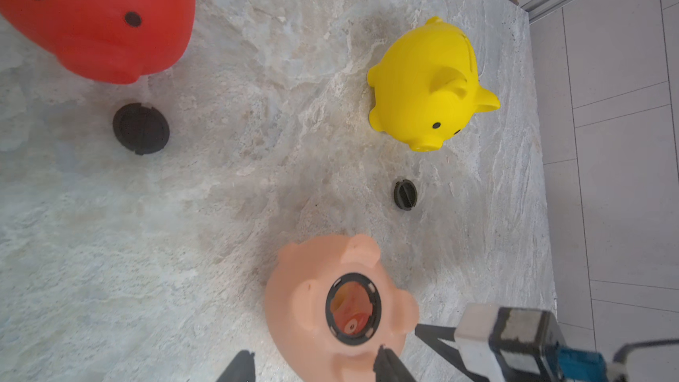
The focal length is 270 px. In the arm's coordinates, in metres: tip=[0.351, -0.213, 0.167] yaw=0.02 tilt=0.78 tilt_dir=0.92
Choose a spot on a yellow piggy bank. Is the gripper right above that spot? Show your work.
Yellow piggy bank: pixel (430, 94)
Going straight down, the gripper lands at: (222, 291)
Error right in the picture ≈ 0.161 m
Error up in the picture ≈ 0.165 m
Picture right, in the arm's axes = (cos(yaw), sin(yaw)) = (cos(0.02), sin(0.02)) = (1.000, 0.020)
Picture up, in the arm's axes = (-sin(yaw), cos(yaw)) = (-0.020, 1.000)
Move = error right × picture right + error up × picture up = 0.161 × (1.000, 0.020) + 0.165 × (-0.020, 1.000) = (0.158, 0.168) m
New position = tip + move = (0.351, -0.213) + (0.158, 0.168) = (0.509, -0.045) m
Distance to move = √(0.158² + 0.168²) = 0.231 m
Lined up (within 0.02 m)? 0.231 ≥ 0.02, so no
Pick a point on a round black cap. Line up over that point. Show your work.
Round black cap: pixel (142, 129)
Going straight down, the gripper lands at: (222, 291)
Error right in the picture ≈ -0.063 m
Error up in the picture ≈ 0.116 m
Picture right, in the arm's axes = (cos(yaw), sin(yaw)) = (cos(0.02), sin(0.02)) = (1.000, 0.020)
Picture up, in the arm's axes = (-sin(yaw), cos(yaw)) = (-0.020, 1.000)
Move = error right × picture right + error up × picture up = -0.063 × (1.000, 0.020) + 0.116 × (-0.020, 1.000) = (-0.065, 0.115) m
New position = tip + move = (0.351, -0.213) + (-0.065, 0.115) = (0.286, -0.098) m
Distance to move = √((-0.065)² + 0.115²) = 0.132 m
Lined up already (within 0.02 m)? 0.132 ≥ 0.02, so no
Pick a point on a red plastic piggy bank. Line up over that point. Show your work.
Red plastic piggy bank: pixel (107, 10)
Going straight down, the gripper lands at: (222, 291)
Error right in the picture ≈ -0.077 m
Error up in the picture ≈ 0.146 m
Picture right, in the arm's axes = (cos(yaw), sin(yaw)) = (cos(0.02), sin(0.02)) = (1.000, 0.020)
Picture up, in the arm's axes = (-sin(yaw), cos(yaw)) = (-0.020, 1.000)
Move = error right × picture right + error up × picture up = -0.077 × (1.000, 0.020) + 0.146 × (-0.020, 1.000) = (-0.080, 0.144) m
New position = tip + move = (0.351, -0.213) + (-0.080, 0.144) = (0.271, -0.069) m
Distance to move = √((-0.080)² + 0.144²) = 0.165 m
Lined up already (within 0.02 m)? 0.165 ≥ 0.02, so no
